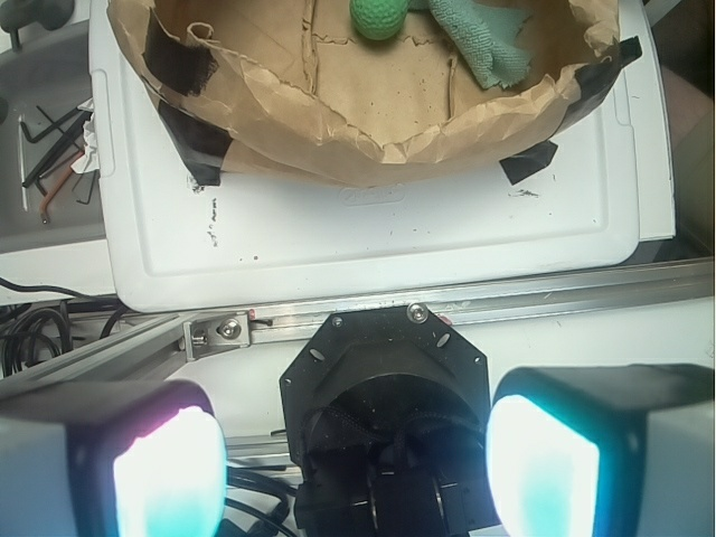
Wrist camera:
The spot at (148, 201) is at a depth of 265 mm.
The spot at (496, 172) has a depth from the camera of 270 mm.
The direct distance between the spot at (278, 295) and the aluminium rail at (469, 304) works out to 138 mm.
